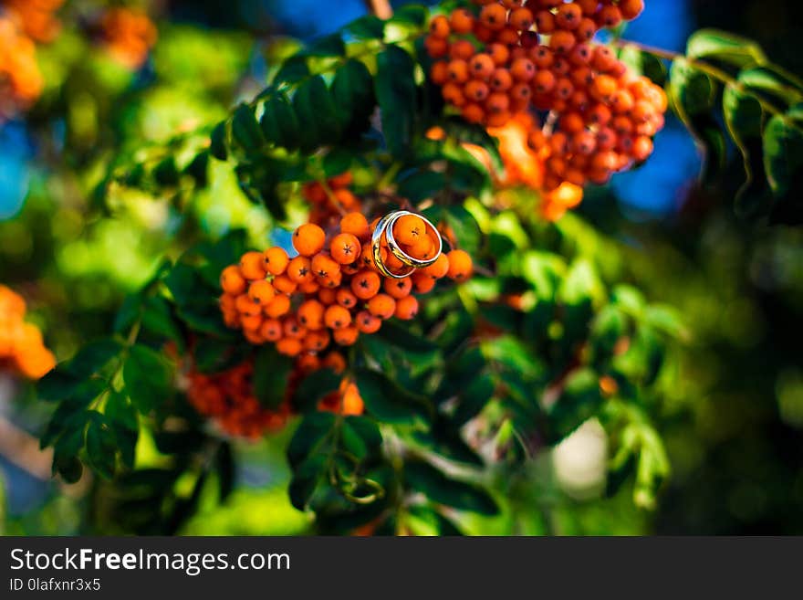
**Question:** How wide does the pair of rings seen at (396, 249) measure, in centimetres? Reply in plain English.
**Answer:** Measured across, the pair of rings seen at (396, 249) comes to 2.1cm.

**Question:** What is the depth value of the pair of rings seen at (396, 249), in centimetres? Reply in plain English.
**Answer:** The estimated depth of the pair of rings seen at (396, 249) from the camera is 26.7cm.

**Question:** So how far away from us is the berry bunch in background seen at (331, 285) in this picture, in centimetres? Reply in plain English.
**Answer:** The berry bunch in background seen at (331, 285) appears at a camera distance of 28.5cm.

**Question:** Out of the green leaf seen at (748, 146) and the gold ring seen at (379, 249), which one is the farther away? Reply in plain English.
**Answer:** Depth comparison of the green leaf seen at (748, 146) and the gold ring seen at (379, 249): the farther is the green leaf.

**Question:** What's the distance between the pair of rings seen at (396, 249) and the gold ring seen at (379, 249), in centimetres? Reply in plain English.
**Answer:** The straight-line distance between the pair of rings seen at (396, 249) and the gold ring seen at (379, 249) is 0.8cm.

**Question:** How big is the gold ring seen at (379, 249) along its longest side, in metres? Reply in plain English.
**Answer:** The longest measurement of the gold ring seen at (379, 249) is around 0.018m.

